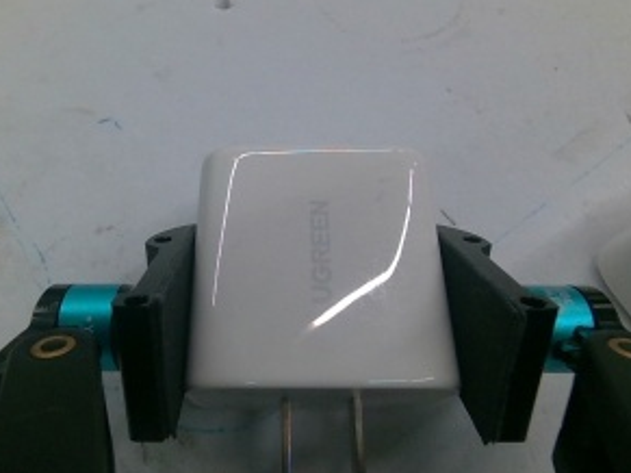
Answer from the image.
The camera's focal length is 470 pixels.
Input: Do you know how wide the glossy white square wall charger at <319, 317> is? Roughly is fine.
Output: The true width of the glossy white square wall charger at <319, 317> is 4 cm.
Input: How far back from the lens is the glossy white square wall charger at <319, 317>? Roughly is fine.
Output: The range from the camera to the glossy white square wall charger at <319, 317> is 8 cm.
